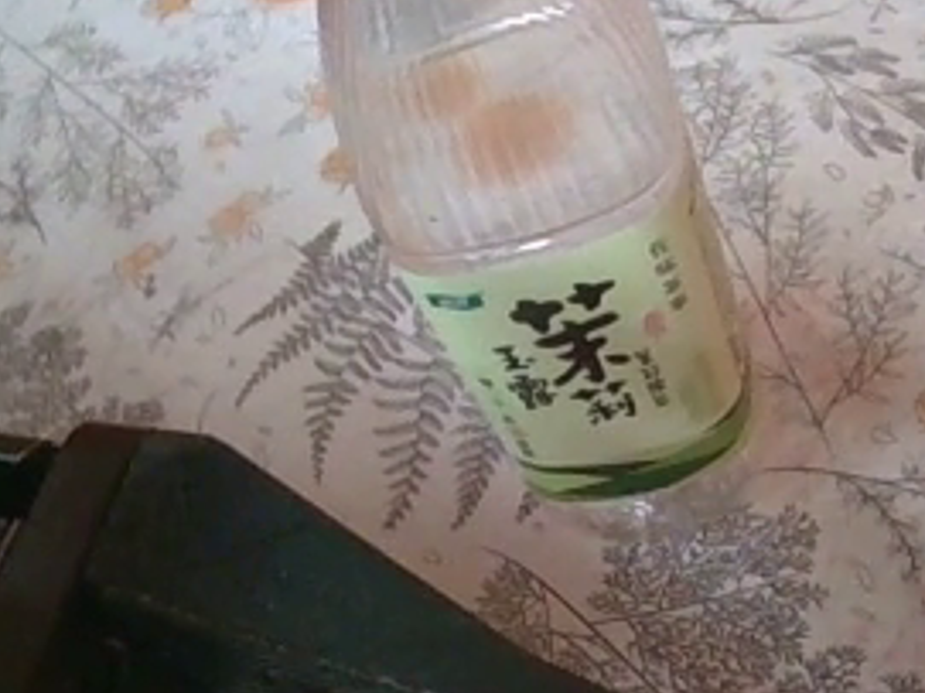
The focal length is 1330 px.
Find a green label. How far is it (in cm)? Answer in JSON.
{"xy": [599, 349], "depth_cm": 26.4}
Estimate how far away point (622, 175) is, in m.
0.234
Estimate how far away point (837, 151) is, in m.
0.393
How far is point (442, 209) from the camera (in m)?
0.233
